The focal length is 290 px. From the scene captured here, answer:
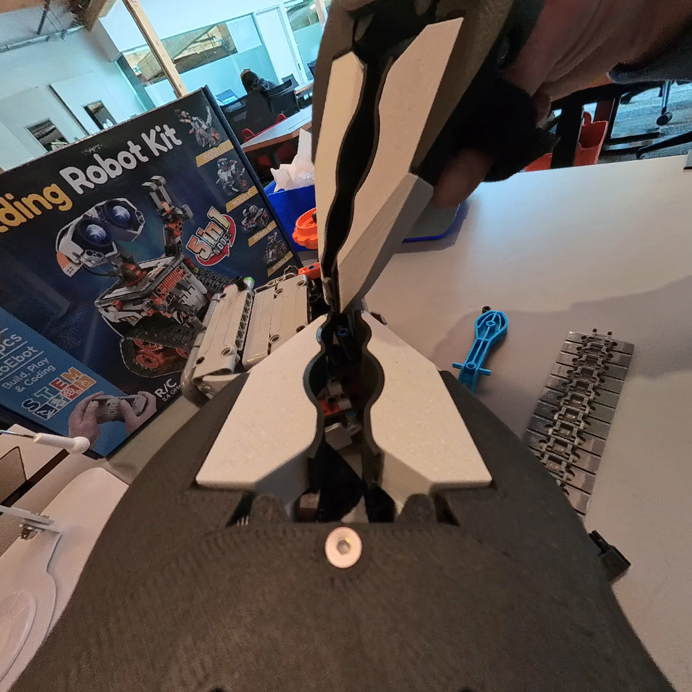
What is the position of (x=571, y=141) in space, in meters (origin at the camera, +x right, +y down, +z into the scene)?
(0.914, -0.831, 1.177)

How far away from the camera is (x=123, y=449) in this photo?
1.009 feet

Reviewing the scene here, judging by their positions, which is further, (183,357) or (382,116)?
(183,357)

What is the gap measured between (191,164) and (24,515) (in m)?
0.332

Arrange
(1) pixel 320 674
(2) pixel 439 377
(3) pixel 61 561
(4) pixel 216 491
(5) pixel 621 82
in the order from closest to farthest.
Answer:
(1) pixel 320 674, (4) pixel 216 491, (2) pixel 439 377, (5) pixel 621 82, (3) pixel 61 561

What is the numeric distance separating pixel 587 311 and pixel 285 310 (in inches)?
9.66

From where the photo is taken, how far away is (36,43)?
433.3cm

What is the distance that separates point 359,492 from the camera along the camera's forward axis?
0.652 ft

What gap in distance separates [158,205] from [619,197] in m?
0.492

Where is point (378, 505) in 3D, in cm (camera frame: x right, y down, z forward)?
(2.1, 10.3, 18.7)

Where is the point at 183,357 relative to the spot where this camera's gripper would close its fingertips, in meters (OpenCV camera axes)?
(-0.183, 0.028, 0.176)

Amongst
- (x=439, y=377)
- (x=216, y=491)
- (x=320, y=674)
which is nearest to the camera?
(x=320, y=674)

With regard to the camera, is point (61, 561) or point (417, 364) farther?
point (61, 561)

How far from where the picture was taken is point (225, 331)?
0.574 feet

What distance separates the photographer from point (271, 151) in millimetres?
2152

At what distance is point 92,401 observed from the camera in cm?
28.1

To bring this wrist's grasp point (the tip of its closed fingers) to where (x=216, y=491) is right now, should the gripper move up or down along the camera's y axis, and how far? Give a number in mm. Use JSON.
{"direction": "down", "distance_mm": 47}

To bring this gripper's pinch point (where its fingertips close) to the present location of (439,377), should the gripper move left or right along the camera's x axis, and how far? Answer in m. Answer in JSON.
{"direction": "right", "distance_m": 0.029}

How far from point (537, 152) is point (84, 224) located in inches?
12.84

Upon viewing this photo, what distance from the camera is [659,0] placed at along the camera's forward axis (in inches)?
4.11

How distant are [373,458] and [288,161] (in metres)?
2.695

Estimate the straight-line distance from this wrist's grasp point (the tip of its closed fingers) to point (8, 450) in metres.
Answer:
0.513

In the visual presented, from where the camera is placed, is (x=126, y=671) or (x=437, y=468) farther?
(x=437, y=468)

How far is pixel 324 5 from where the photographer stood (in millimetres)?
4963

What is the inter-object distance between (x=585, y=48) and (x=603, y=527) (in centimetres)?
21.4

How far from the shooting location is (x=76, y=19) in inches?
180.60

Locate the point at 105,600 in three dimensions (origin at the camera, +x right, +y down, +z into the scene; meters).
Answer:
(-0.039, 0.041, 0.046)
